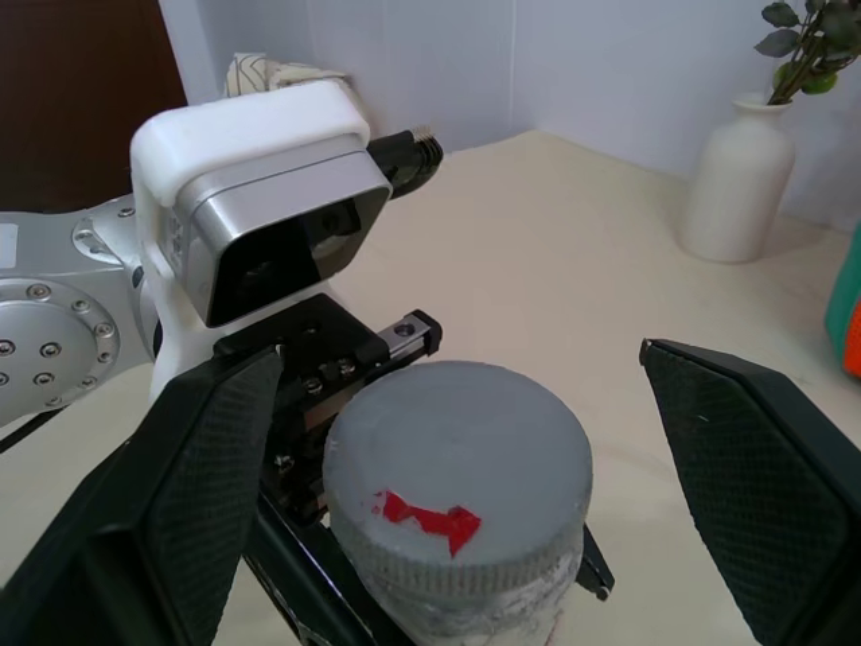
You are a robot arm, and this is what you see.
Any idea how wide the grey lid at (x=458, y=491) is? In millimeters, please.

Around 46 millimeters

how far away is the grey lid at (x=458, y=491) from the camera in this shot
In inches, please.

Around 3.4 inches

